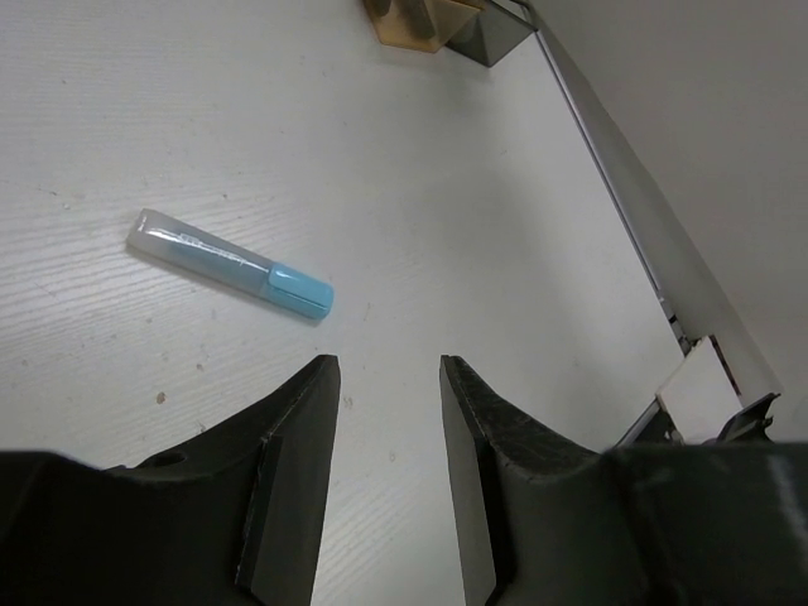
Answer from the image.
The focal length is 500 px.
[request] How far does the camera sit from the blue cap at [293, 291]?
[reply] About 294 millimeters
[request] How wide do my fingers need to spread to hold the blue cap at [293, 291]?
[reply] About 22 millimeters
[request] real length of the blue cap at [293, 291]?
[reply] About 43 millimeters
